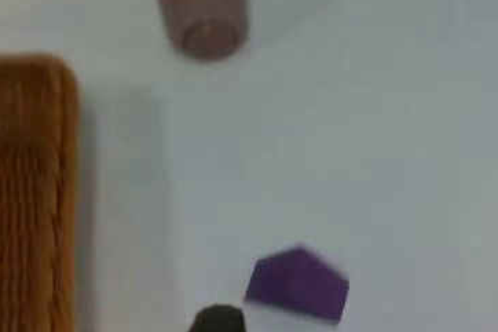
The physical width of the purple triangular block at pixel <299, 283> comes out to 39 mm.
At full length, the purple triangular block at pixel <299, 283> measures close to 57 mm.
